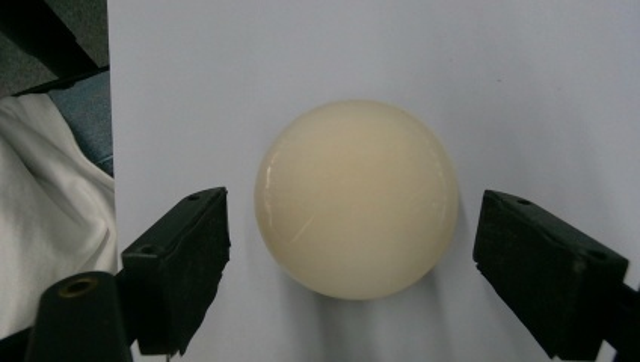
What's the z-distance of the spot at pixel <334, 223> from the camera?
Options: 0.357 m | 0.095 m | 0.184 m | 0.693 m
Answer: 0.095 m
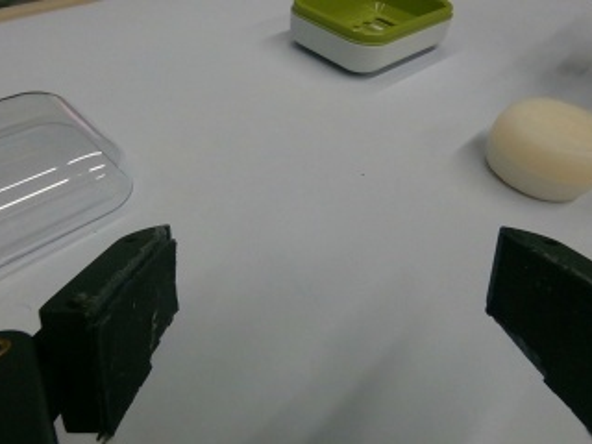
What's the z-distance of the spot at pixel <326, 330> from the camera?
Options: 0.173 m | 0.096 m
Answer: 0.173 m
